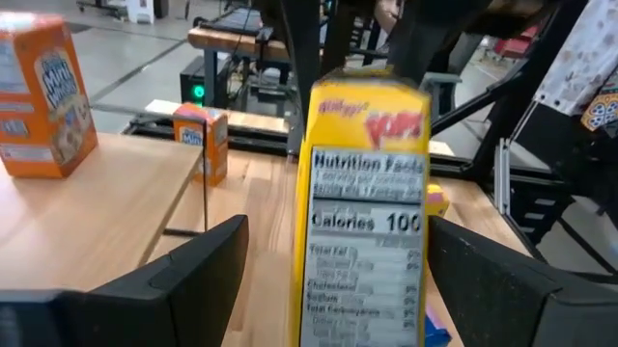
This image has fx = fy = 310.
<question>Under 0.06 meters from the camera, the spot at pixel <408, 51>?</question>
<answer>no</answer>
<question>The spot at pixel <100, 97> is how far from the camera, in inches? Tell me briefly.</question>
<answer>The spot at pixel <100, 97> sits 101.1 inches from the camera.</answer>
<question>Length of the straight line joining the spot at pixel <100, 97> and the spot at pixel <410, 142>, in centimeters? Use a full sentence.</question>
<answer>The distance of the spot at pixel <100, 97> from the spot at pixel <410, 142> is about 310.9 centimeters.</answer>
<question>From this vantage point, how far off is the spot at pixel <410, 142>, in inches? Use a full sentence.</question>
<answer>The z-distance from the camera to the spot at pixel <410, 142> is 3.7 inches.</answer>
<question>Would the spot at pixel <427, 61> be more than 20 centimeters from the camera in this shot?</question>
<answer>no</answer>
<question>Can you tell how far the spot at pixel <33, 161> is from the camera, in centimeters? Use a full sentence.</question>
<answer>The estimated depth of the spot at pixel <33, 161> from the camera is 25.7 centimeters.</answer>
